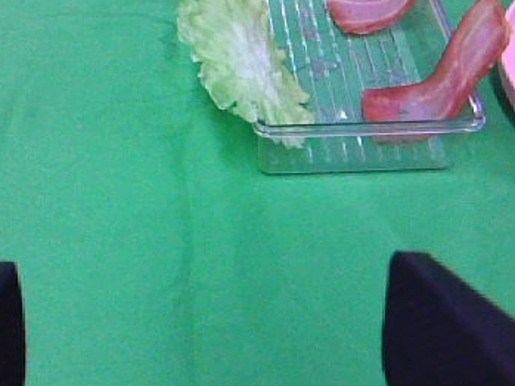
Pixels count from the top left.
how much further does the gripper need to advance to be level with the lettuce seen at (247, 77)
0.305 m
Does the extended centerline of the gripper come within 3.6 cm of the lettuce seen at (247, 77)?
no
